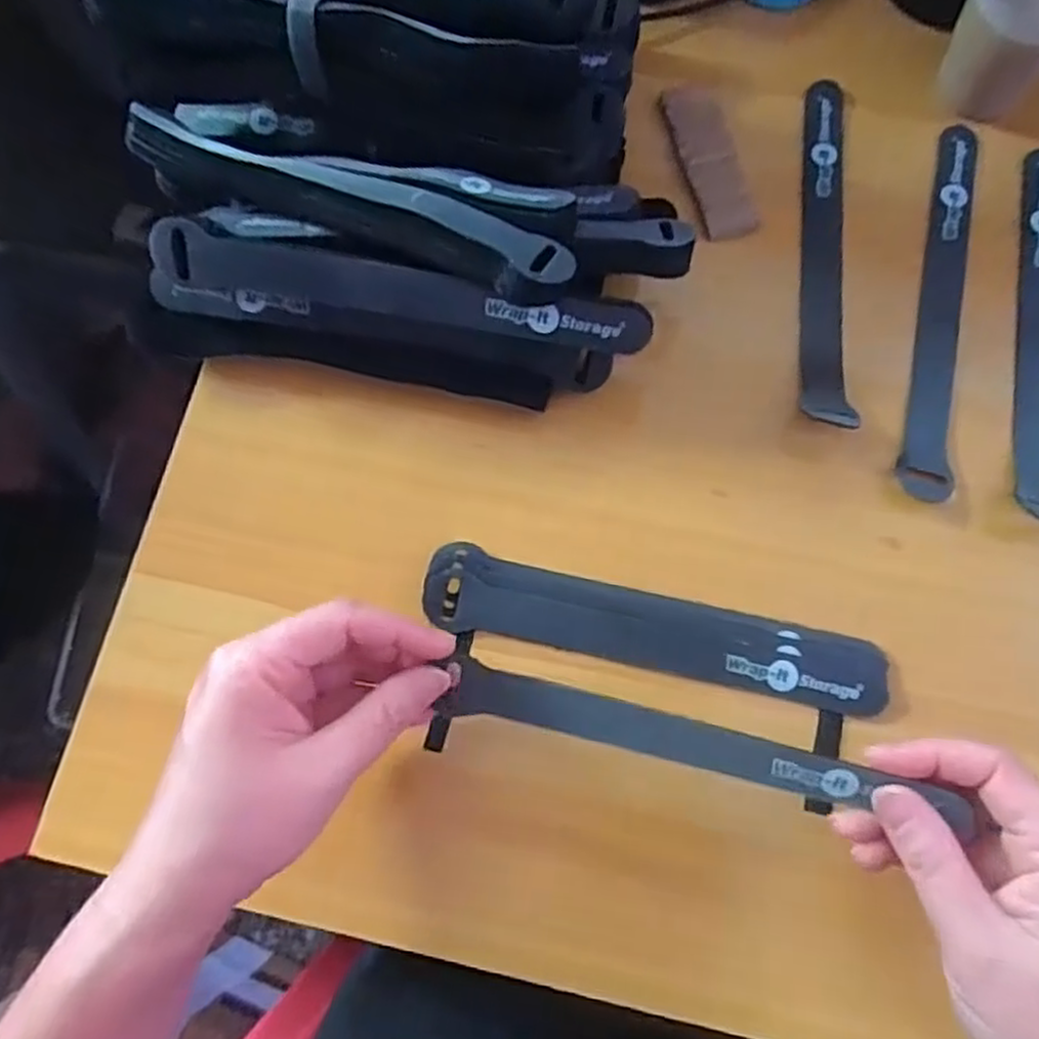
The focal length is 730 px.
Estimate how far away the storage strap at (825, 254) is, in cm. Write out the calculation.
Endpoints: (812, 83), (829, 425)
Physical size ≈ 16.6 cm
Size in pixels = √((829 - 812)² + (425 - 83)²) = 342 px
Depth = focal length × physical size / size in pixels = 730 × 16.6 / 342 = 35.4 cm
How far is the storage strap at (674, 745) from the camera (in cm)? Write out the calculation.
Endpoints: (452, 687), (976, 813)
Physical size ≈ 20.3 cm
Size in pixels = √((976 - 452)² + (813 - 687)²) = 539 px
Depth = focal length × physical size / size in pixels = 730 × 20.3 / 539 = 27.5 cm
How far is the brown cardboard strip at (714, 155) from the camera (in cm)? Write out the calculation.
Endpoints: (682, 87), (735, 238)
Physical size ≈ 8.3 cm
Size in pixels = √((735 - 682)² + (238 - 87)²) = 160 px
Depth = focal length × physical size / size in pixels = 730 × 8.3 / 160 = 37.9 cm
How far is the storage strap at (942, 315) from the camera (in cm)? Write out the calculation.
Endpoints: (949, 127), (923, 500)
Physical size ≈ 17.9 cm
Size in pixels = √((949 - 923)² + (500 - 127)²) = 374 px
Depth = focal length × physical size / size in pixels = 730 × 17.9 / 374 = 34.9 cm
